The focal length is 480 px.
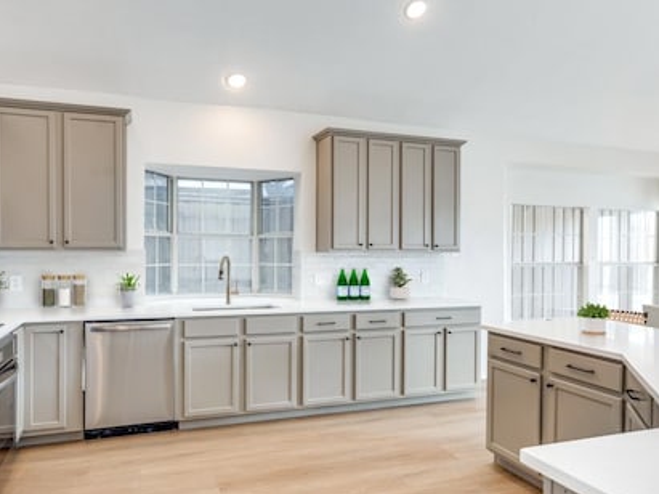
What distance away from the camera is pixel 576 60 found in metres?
4.62

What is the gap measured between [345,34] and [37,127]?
244cm

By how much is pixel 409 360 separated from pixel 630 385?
7.20 feet

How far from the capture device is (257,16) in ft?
11.7

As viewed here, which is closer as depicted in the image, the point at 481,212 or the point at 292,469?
the point at 292,469

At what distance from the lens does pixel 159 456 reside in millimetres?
3175

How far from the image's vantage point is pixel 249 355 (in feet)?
12.5

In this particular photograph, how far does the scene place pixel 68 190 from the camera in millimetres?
3504

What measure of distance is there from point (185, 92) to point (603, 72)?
155 inches

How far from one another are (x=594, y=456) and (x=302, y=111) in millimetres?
3960

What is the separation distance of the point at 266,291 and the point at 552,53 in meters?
3.42

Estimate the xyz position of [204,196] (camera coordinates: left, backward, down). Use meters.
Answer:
(1.25, -4.72, -0.50)

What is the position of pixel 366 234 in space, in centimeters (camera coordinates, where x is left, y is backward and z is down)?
(-33, -449, -11)

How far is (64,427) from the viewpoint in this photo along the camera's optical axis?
3.29 meters

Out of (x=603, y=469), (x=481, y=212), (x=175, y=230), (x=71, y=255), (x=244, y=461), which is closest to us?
(x=603, y=469)

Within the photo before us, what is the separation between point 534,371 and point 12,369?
122 inches

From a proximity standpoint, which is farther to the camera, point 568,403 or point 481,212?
point 481,212

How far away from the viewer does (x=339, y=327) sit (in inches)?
161

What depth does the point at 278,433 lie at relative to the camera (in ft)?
12.0

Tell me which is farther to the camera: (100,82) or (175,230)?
(175,230)

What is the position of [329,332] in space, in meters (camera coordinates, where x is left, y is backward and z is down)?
(0.01, -4.06, 0.72)

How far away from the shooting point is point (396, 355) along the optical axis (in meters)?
4.30

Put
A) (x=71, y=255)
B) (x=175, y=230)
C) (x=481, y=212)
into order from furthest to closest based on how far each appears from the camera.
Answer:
(x=481, y=212) → (x=175, y=230) → (x=71, y=255)
